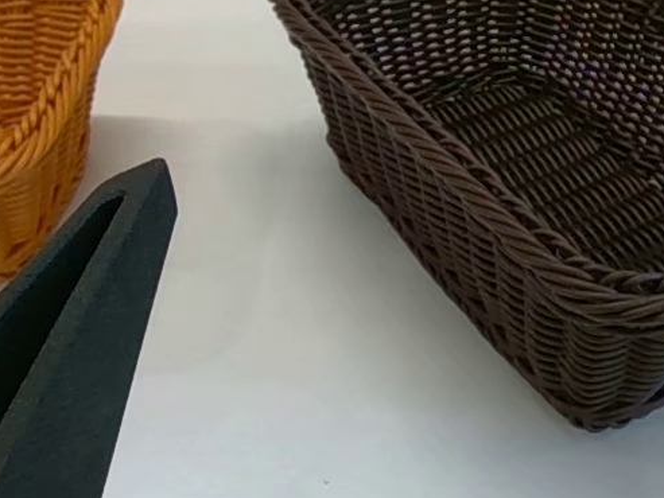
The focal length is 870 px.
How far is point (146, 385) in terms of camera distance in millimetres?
360

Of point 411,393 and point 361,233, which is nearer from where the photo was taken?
point 411,393

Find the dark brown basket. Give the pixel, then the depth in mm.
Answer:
[613,160], 442 mm

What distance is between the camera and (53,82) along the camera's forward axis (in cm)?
40.6

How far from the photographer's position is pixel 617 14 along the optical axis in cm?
44.7

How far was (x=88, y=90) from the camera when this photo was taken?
1.443 feet

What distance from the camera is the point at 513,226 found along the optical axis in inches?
11.53

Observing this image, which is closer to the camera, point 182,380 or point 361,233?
point 182,380

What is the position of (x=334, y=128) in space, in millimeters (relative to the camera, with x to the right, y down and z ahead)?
(2, -60, 436)

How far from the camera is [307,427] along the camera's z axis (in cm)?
33.8

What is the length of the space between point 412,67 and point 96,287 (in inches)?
16.15

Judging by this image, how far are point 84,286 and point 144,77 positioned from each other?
47.4 cm

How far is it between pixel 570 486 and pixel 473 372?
63 mm

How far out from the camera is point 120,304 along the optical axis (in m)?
0.105

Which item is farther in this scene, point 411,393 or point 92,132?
point 92,132

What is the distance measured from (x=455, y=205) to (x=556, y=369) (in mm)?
71

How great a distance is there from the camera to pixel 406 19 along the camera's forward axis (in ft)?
1.562

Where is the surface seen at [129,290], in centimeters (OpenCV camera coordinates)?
(-2.4, 0.5, 11.0)
